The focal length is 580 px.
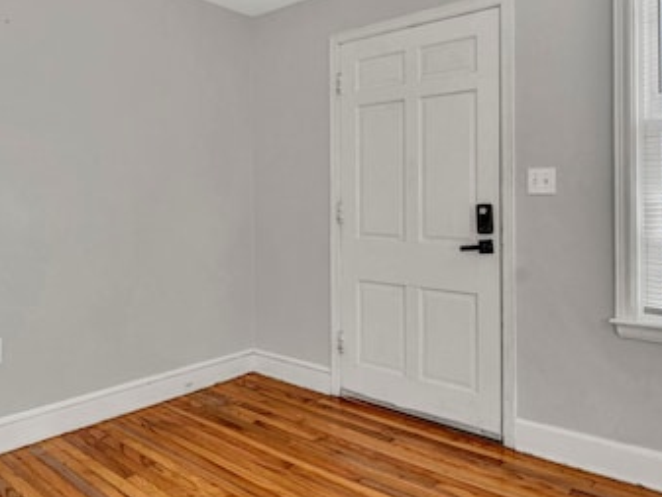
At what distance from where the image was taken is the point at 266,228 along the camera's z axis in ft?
12.8

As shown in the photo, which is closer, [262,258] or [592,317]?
[592,317]

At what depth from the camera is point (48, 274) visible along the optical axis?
2826 millimetres

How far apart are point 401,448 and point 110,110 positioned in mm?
2303

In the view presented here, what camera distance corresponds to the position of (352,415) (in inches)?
130

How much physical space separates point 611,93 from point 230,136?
2234 mm

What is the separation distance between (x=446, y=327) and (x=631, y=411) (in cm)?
87

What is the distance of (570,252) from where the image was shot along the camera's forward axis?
2.72 m

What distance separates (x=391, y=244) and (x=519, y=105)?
1008mm

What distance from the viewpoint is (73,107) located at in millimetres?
2861

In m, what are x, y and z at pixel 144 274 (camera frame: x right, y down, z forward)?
(-1.09, 0.14, 3.29)

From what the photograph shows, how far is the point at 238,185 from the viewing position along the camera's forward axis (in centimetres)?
384

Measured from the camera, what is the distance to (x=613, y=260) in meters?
2.61

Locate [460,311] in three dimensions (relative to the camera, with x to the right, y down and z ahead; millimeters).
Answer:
(649, 308, 3077)

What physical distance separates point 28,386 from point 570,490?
2.48m

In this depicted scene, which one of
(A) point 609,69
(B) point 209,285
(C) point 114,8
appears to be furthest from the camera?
(B) point 209,285

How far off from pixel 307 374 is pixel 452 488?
54.1 inches

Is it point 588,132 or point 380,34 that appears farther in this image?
point 380,34

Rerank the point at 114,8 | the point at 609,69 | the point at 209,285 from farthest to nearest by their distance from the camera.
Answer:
the point at 209,285 > the point at 114,8 > the point at 609,69

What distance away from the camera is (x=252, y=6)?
3.63 metres

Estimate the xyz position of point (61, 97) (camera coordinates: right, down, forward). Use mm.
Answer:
(-1393, -781, 2804)

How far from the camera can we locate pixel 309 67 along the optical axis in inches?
140

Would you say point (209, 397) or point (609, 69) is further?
point (209, 397)
